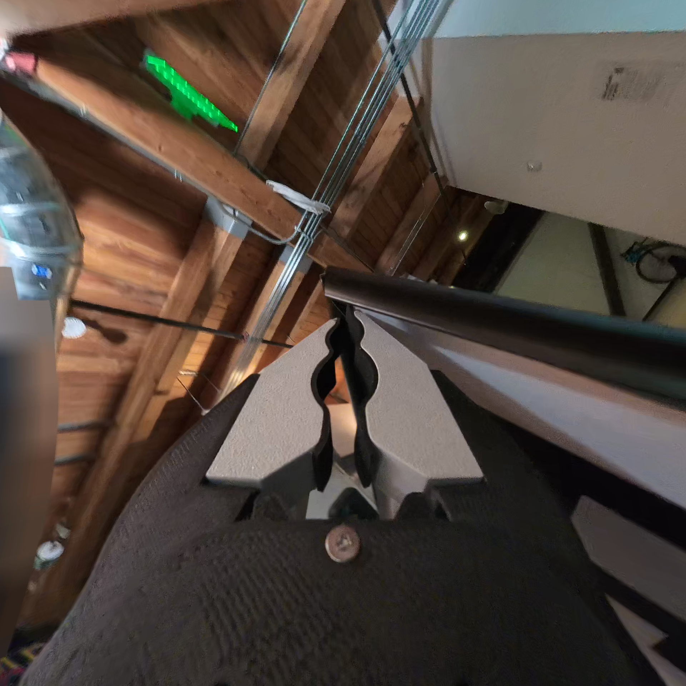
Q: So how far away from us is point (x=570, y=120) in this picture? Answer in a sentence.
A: Measured from the camera, point (x=570, y=120) is 226 cm away.
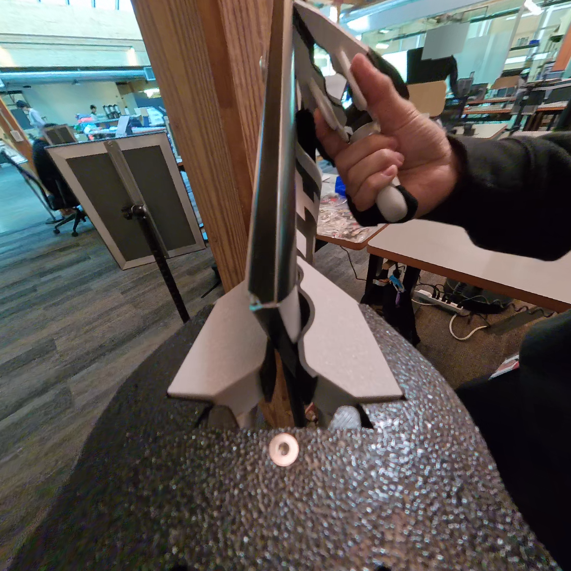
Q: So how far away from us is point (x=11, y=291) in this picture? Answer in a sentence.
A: Measured from the camera, point (x=11, y=291) is 227 cm away.
